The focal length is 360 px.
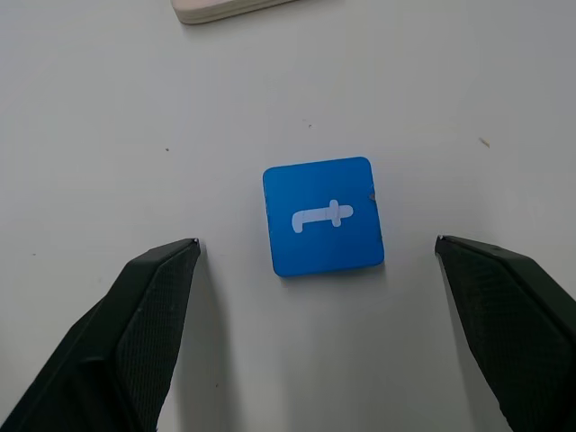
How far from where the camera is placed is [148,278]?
71mm

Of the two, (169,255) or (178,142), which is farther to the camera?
(178,142)

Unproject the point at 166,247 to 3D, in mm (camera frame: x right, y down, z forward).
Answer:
(-30, 8, 89)

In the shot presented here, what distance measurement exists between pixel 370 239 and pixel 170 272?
0.051m

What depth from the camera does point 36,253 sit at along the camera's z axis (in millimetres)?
108

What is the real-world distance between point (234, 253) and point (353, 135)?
52 millimetres

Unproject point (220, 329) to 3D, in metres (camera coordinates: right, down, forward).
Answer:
(-0.018, 0.033, 0.102)

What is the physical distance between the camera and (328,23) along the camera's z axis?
0.119 m

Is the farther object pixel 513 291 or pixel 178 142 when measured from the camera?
pixel 178 142

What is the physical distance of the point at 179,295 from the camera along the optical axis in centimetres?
8.6

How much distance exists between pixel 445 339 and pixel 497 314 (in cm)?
2.7

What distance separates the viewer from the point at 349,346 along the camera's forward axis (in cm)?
10.0

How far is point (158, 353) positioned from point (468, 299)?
7.2cm

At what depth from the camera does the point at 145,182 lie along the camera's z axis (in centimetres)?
11.0

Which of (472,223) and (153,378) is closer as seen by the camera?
(153,378)

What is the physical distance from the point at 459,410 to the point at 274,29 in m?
0.130

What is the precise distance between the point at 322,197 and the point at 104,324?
5.9 cm

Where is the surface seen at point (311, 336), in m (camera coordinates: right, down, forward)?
(0.008, 0.034, 0.101)

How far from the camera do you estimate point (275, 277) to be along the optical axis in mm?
104

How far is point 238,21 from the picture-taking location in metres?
0.120

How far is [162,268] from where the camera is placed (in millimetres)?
76
